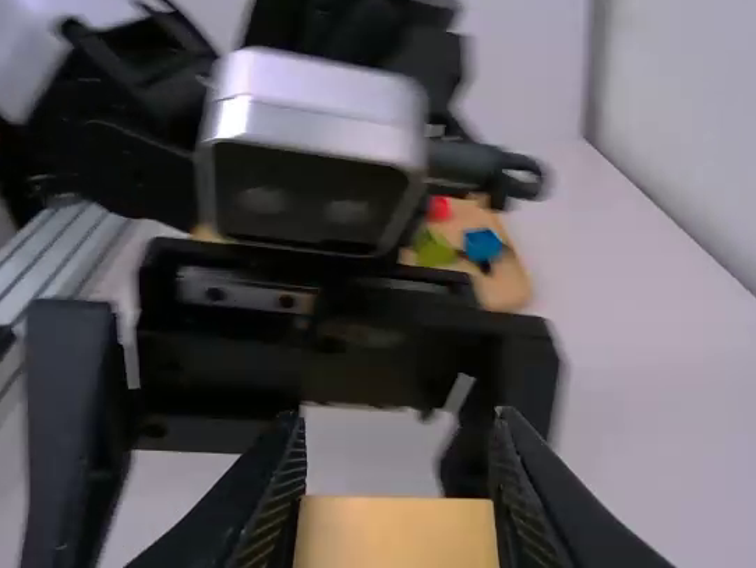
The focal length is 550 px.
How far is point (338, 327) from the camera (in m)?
0.148
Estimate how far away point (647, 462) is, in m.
0.362
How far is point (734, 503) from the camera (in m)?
0.333
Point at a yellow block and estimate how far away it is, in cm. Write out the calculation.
Location: (395, 535)
Edges: (297, 531), (495, 531)
Apparent span = 495 - 297 = 198 px
True span ≈ 3.1 cm
Depth = focal length · true span / apparent span = 550 · 3.1 / 198 = 8.6 cm
